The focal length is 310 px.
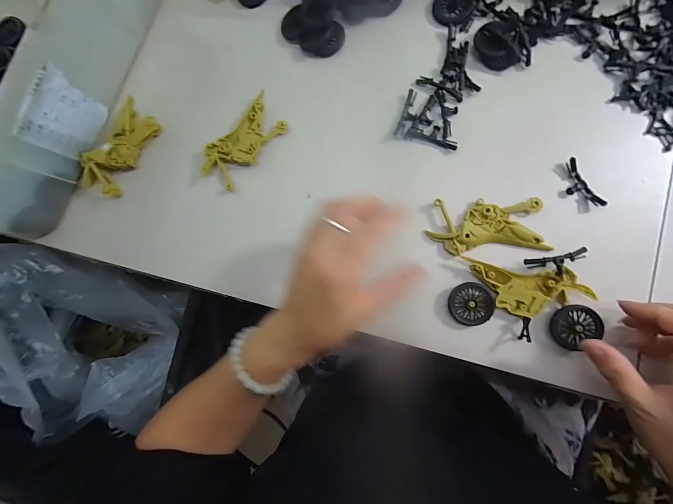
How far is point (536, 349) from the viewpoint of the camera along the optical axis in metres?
0.269

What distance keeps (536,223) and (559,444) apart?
0.342 metres

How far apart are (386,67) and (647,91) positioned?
23.4cm

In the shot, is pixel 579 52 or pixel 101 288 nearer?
pixel 579 52

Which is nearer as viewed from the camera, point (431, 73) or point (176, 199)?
point (431, 73)

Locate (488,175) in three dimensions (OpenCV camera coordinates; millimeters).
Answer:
(143, -72, 288)

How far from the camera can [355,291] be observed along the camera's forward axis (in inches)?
8.48

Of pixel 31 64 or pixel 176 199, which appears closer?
pixel 31 64

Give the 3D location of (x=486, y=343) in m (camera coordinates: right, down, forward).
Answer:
(0.134, 0.082, 0.274)

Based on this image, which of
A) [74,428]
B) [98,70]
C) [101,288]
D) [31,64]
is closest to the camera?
[31,64]

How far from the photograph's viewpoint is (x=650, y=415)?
205mm

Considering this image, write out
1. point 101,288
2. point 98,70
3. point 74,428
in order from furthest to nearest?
point 74,428
point 101,288
point 98,70

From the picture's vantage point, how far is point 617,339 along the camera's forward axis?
0.256 metres

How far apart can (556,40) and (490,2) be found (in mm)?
73

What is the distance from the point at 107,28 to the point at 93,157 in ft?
0.420

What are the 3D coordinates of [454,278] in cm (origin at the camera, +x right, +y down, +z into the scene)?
(10.8, 2.4, 28.0)

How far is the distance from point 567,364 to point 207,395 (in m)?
0.322

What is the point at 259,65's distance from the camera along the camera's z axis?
33.7 centimetres

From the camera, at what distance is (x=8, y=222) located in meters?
0.307

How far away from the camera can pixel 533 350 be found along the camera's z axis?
269mm

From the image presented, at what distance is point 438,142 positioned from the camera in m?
0.297

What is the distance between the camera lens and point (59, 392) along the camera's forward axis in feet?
1.712

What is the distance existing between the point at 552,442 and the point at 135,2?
2.412 feet
